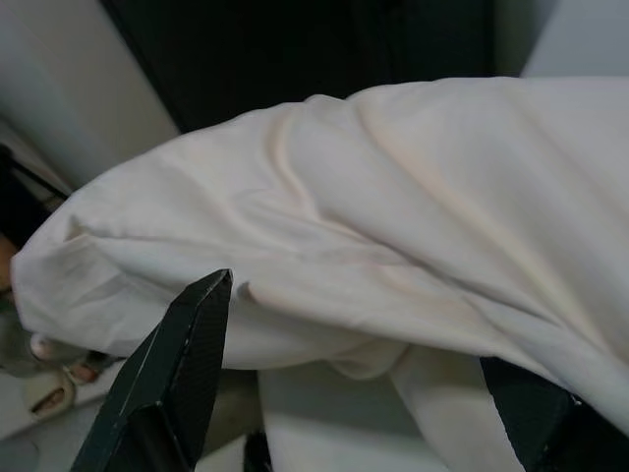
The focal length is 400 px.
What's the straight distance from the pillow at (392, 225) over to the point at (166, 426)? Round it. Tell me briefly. I'd say 8 cm.
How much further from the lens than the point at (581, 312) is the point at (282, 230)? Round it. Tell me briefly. Around 6 cm deeper.
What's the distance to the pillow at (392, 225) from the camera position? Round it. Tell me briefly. Somewhere near 12 cm.
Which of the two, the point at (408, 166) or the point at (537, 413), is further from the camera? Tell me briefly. That's the point at (408, 166).
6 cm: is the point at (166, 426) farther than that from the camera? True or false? True.
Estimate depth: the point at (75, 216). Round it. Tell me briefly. It's about 20 cm away.
